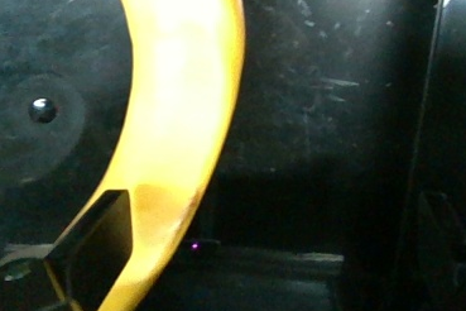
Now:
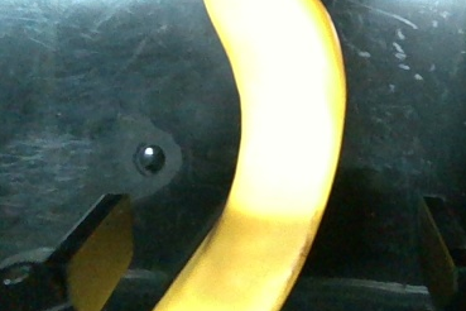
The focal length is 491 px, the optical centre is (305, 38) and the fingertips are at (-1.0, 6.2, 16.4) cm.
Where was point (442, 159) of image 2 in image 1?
[343, 116]
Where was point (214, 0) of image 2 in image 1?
out of view
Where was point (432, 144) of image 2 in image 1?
[334, 101]
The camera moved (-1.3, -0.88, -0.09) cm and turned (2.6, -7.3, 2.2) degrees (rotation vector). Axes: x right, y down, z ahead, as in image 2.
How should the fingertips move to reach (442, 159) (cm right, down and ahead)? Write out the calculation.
In image 1: (343, 116)
Lens distortion: small
Corrected for the turn = (343, 116) rotated by (-2.6, 7.3, -2.2) degrees = (411, 138)
Shift in x = 411 − 442 = -31 px
Pixels from centre = 411 − 305 = 106 px
Depth = (focal length × move right − pixels from centre × move ahead) / shift = (491 × (-1.3) − 106 × (-0.09)) / (-31) = (-638.3 − (-9.54)) / (-31) = -628.76 / (-31) = 20.3 cm
Right of the camera = (x − centre x) × depth / focal length = (442 − 305) × 20.3 / 491 = 5.7 cm
Down from the camera = (y − centre y) × depth / focal length = (159 − 38) × 20.3 / 491 = 5.0 cm
Offset = (right, down, depth) − fingertips = (5.7, 5.0, 20.3) − (-1.0, 6.2, 16.4) = (6.7, -1.2, 3.9) cm
Between the fingers? no
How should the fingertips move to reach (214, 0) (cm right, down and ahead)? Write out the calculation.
In image 1: out of view, so can't triangulate
Depth by eye ≈ 15.7 cm
Right of the camera = (x − centre x) × depth / focal length = (214 − 305) × 15.7 / 491 = -2.9 cm
Down from the camera = (y − centre y) × depth / focal length = (0 − 38) × 15.7 / 491 = -1.2 cm
Offset = (right, down, depth) − fingertips = (-2.9, -1.2, 15.7) − (-1.0, 6.2, 16.4) = (-1.9, -7.4, -0.7) cm
Between the fingers? no
